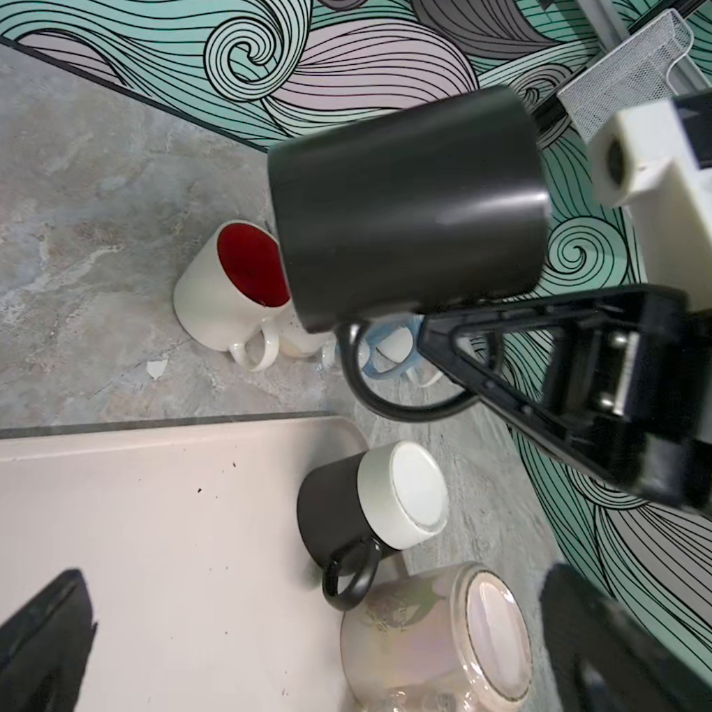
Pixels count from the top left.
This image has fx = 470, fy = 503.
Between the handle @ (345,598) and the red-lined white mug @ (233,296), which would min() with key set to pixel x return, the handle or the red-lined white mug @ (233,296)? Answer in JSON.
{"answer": "the red-lined white mug"}
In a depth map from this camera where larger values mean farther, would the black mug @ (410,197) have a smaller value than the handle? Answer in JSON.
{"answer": "yes"}
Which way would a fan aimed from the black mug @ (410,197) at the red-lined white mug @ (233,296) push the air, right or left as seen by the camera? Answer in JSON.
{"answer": "left"}
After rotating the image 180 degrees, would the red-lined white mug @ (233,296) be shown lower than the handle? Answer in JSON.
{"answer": "yes"}
